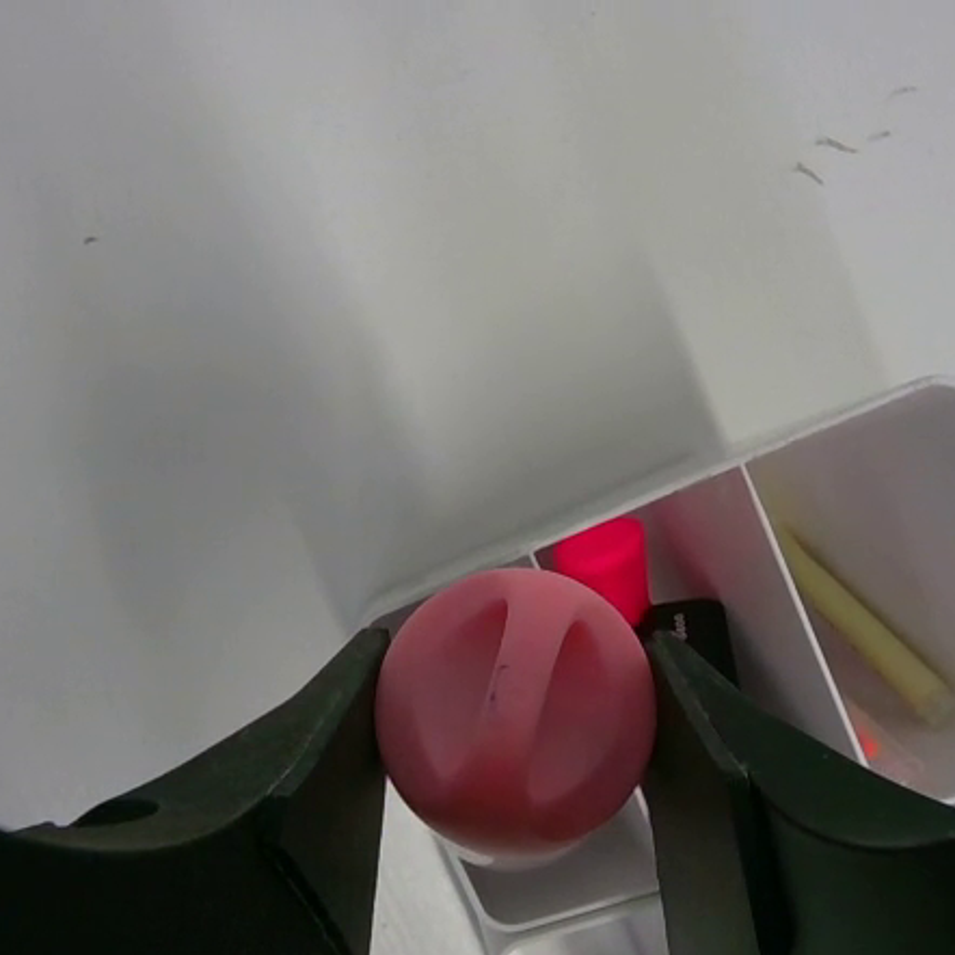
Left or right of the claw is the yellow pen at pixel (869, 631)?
right
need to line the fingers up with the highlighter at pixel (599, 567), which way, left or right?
right
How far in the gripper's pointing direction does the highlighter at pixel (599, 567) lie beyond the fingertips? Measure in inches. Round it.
approximately 2 inches
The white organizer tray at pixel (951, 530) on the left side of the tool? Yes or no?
no
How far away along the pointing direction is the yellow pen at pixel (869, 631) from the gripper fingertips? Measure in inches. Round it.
approximately 2 inches
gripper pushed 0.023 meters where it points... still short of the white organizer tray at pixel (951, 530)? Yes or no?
yes
